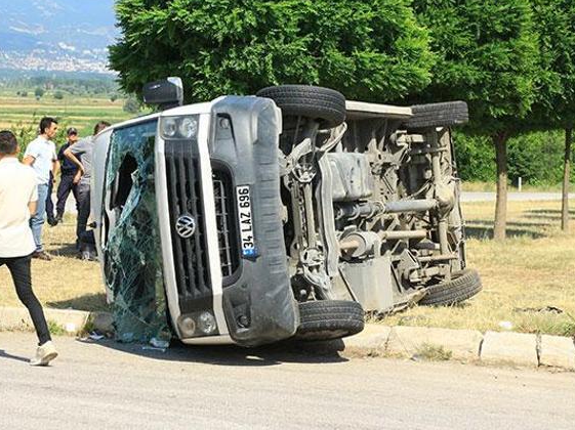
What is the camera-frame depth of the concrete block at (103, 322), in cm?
1085.9
